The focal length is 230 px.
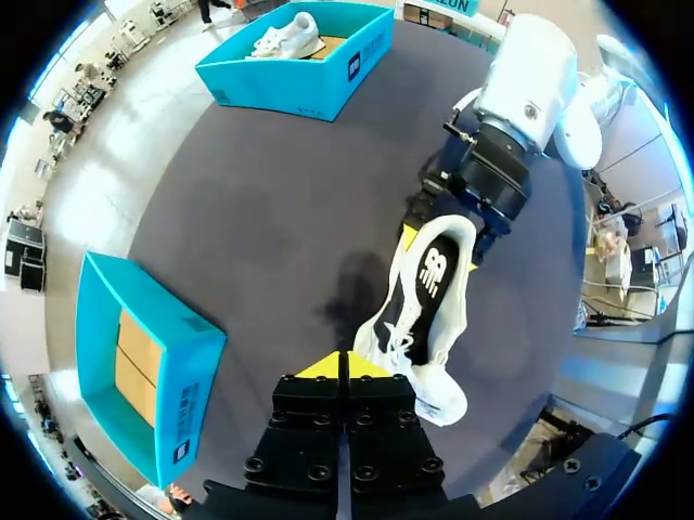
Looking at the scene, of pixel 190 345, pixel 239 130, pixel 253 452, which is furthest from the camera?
pixel 239 130

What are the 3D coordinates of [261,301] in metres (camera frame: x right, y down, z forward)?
(-0.124, 0.054, 0.325)

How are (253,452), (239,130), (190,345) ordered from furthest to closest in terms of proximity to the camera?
(239,130), (253,452), (190,345)

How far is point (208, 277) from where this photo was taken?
33.1cm

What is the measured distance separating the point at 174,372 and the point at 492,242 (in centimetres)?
42.6

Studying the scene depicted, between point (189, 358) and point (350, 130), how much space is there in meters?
0.436

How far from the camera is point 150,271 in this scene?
1.100ft

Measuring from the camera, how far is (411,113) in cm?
36.2

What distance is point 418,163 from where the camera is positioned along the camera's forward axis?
34.7cm

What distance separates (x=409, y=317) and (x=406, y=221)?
118 mm

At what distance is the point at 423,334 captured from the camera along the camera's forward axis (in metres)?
0.277

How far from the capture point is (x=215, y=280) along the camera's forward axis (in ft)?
1.084

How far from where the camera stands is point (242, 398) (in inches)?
12.01

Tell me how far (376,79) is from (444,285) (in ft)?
1.475

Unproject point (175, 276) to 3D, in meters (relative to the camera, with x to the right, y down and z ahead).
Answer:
(-0.308, 0.020, 0.333)

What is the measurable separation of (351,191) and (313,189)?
60 mm

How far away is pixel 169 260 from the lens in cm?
33.7

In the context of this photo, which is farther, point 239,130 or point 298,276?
point 239,130

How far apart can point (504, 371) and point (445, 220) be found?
0.983 ft

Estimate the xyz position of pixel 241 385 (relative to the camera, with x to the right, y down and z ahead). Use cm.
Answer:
(-16.8, 19.4, 30.8)

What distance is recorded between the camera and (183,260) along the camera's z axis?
0.336 metres

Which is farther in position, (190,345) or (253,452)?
(253,452)
